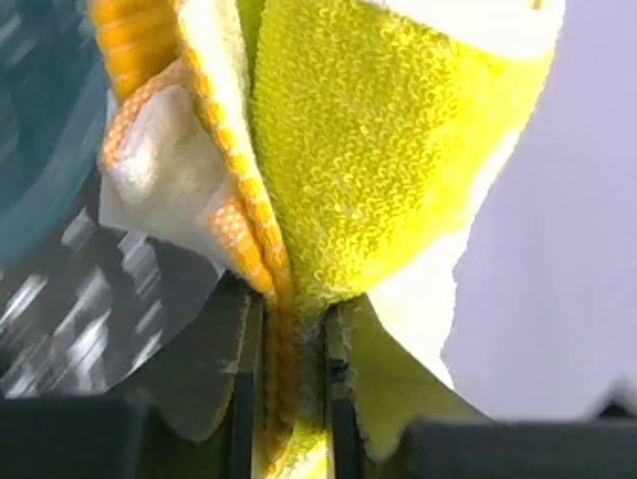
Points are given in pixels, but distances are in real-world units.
Input: How far is pixel column 481, row 334 to pixel column 297, row 309?
Output: 69 centimetres
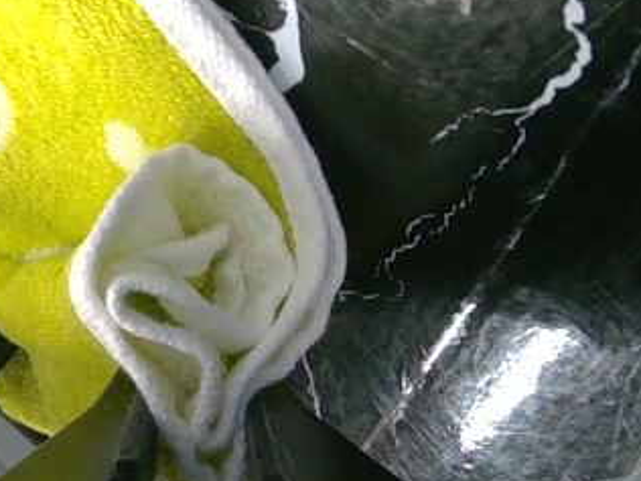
Input: How far is pixel column 625, row 70 to pixel column 289, row 104?
Output: 5 centimetres
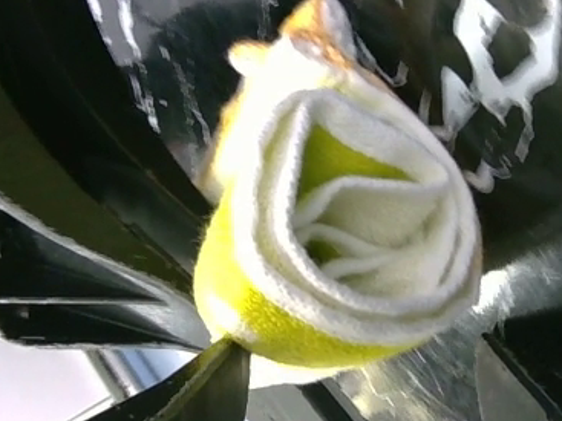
Input: How far is pixel column 158, row 155 to pixel column 313, row 48?
Output: 7 centimetres
